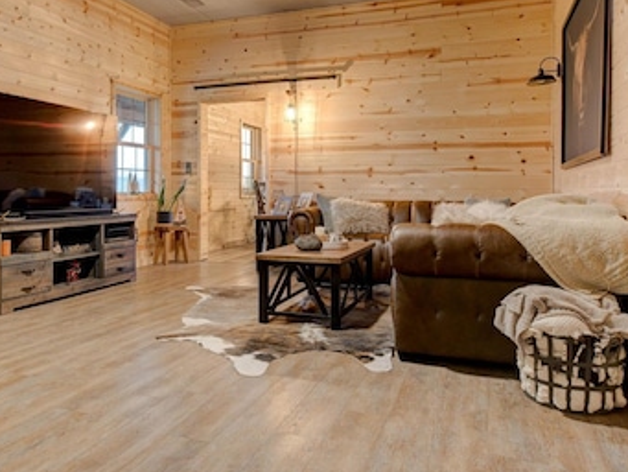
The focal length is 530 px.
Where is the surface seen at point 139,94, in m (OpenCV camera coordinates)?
(-2.17, -1.74, 6.24)

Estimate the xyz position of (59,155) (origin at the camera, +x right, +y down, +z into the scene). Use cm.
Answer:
(-227, -71, 447)

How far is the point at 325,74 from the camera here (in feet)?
20.7

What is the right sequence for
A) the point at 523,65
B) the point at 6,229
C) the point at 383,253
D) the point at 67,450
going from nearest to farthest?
the point at 67,450 → the point at 6,229 → the point at 383,253 → the point at 523,65

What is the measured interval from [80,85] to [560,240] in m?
4.66

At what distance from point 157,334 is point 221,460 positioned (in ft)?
5.42

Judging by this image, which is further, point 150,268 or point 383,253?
point 150,268

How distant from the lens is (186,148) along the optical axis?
6.69 meters

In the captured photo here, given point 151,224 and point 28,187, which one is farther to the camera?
point 151,224

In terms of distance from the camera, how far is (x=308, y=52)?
635 cm

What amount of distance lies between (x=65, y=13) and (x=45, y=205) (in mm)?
2023

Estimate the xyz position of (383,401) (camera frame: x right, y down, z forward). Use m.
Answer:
(0.29, 0.70, 2.36)

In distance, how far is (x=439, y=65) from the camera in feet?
19.6

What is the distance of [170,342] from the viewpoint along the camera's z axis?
3.16m

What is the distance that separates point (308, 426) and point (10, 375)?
5.06ft

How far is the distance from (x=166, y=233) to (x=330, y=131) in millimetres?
2391

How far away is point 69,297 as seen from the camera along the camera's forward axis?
4408 mm

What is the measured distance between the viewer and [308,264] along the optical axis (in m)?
3.40

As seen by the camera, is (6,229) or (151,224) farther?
(151,224)

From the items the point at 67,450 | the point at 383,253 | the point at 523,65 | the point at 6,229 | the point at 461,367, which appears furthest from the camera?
the point at 523,65

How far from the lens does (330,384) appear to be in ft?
8.34

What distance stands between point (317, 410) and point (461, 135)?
4457mm

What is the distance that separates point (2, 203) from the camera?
3971mm
